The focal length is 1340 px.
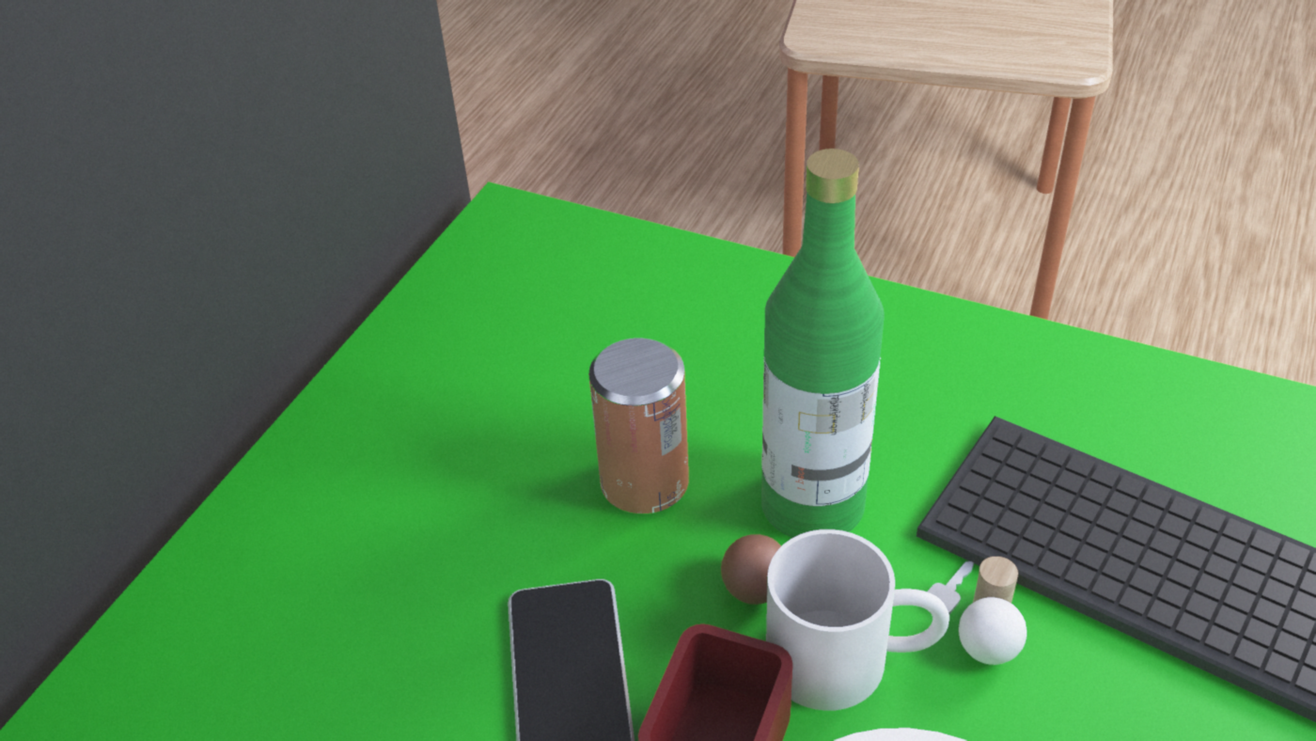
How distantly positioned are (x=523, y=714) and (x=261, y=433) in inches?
15.33

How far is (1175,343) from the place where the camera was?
203.6cm

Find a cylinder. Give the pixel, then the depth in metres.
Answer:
(996,579), 0.881 metres

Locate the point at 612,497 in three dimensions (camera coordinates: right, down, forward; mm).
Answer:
(-33, 93, 983)

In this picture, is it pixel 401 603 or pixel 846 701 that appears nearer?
pixel 846 701

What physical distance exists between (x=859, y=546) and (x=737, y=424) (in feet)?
0.707

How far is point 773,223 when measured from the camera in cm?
228.8

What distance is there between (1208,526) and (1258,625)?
0.084 meters

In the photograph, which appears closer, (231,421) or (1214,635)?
(1214,635)

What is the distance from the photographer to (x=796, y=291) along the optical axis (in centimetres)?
82.8

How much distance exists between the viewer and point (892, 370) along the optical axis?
1.084 metres

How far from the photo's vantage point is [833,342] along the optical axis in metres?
0.830

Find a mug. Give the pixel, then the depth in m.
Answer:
[839, 597], 0.900 m

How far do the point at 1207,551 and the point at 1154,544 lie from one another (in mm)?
36

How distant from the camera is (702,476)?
1.011 m

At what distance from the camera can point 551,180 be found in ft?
7.890

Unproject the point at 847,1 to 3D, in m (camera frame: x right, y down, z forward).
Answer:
(0.268, -0.522, 1.903)

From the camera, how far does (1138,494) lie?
959mm
